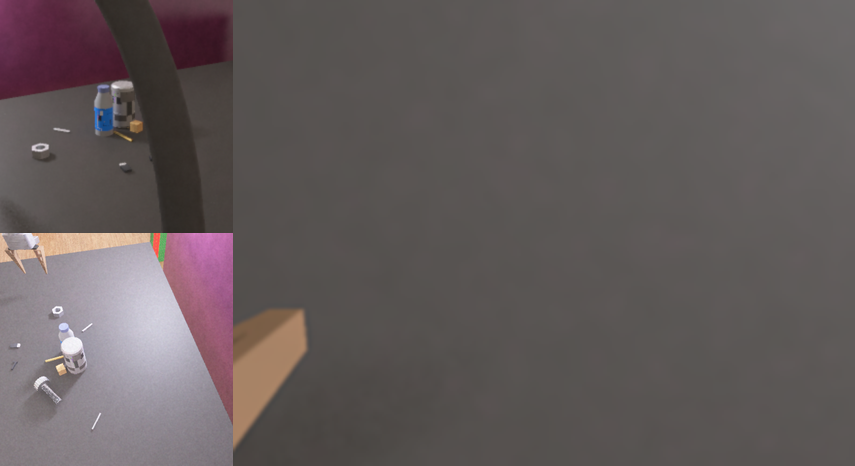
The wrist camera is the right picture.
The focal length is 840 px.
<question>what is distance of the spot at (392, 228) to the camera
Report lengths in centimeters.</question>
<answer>Approx. 20 cm.</answer>
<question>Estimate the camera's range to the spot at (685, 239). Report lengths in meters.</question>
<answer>Approx. 0.19 m.</answer>
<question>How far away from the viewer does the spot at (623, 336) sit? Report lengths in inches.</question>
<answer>Approx. 8 in.</answer>
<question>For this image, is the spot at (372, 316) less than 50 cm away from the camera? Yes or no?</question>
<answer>Yes.</answer>
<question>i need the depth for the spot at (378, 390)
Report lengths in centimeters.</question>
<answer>Approx. 21 cm.</answer>
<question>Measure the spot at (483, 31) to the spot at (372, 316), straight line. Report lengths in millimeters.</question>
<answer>Approx. 70 mm.</answer>
